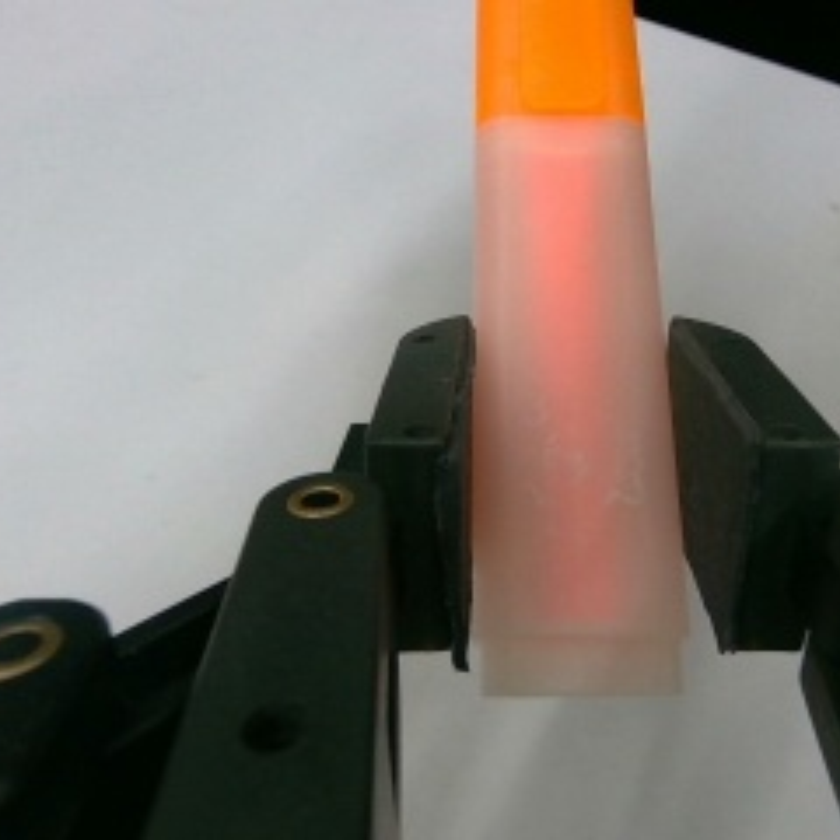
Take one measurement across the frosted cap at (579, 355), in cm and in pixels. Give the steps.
True span ≈ 7.4 cm
Opposite edges: (579, 120), (579, 694)
Span in pixels = 694 − 120 = 574 px
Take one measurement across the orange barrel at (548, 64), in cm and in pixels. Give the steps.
True span ≈ 2.3 cm
Opposite edges: (477, 64), (638, 64)
Span in pixels = 638 − 477 = 161 px
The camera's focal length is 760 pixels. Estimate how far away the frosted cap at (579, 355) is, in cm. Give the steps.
Distance = focal length × true span ÷ span in pixels = 760 × 7.4 ÷ 574 = 9.8 cm
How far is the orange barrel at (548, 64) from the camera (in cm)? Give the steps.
Distance = focal length × true span ÷ span in pixels = 760 × 2.3 ÷ 161 = 10.9 cm
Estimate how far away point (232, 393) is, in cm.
17.8
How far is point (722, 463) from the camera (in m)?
0.087
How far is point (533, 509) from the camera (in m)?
0.091
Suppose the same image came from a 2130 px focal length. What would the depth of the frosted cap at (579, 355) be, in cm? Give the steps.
Distance = focal length × true span ÷ span in pixels = 2130 × 7.4 ÷ 574 = 27.5 cm
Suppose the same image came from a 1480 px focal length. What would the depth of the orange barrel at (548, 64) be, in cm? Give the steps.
Distance = focal length × true span ÷ span in pixels = 1480 × 2.3 ÷ 161 = 21.1 cm
